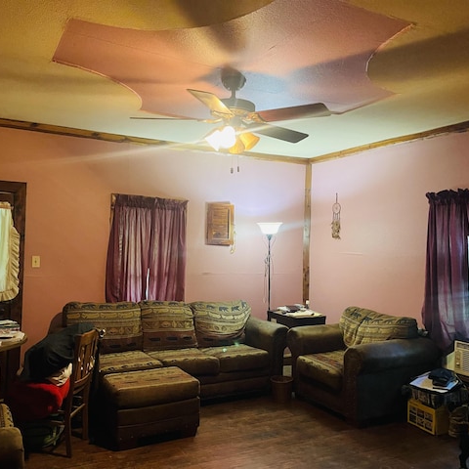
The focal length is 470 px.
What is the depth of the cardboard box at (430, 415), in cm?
376.0
